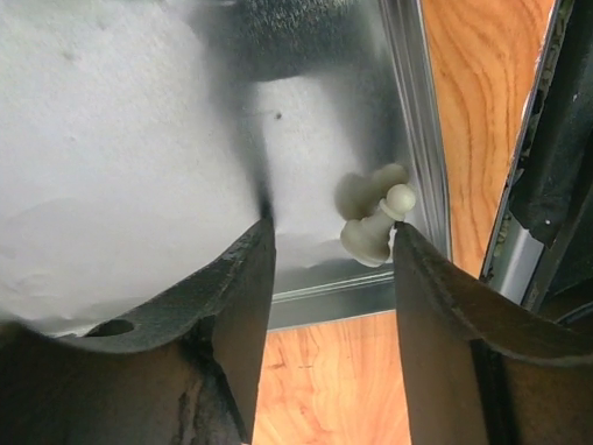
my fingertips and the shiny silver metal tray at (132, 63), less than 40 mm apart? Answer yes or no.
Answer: No.
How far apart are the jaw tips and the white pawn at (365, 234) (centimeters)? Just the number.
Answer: 1.0
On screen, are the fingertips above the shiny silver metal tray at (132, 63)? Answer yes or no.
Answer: No.
